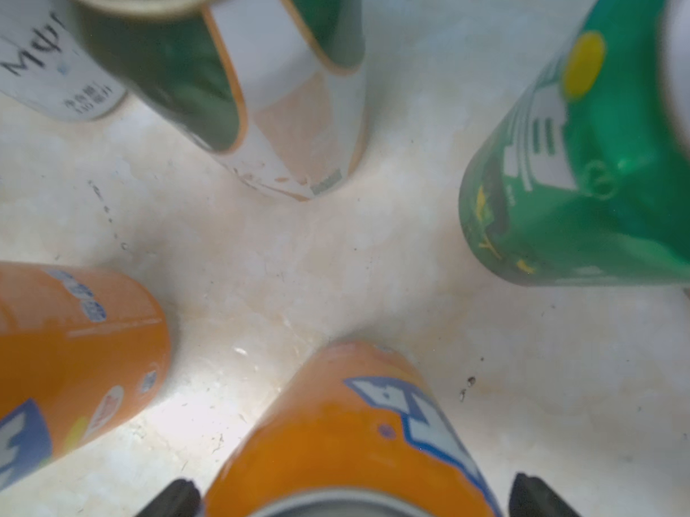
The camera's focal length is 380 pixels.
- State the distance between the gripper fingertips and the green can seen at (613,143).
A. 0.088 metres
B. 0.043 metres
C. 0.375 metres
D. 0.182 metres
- A
